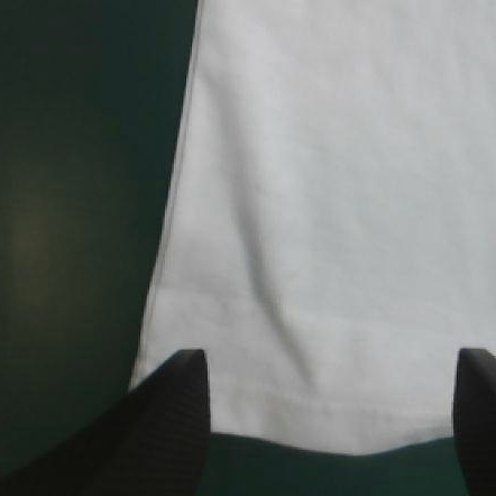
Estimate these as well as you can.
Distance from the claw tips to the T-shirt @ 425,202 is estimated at 10 centimetres.
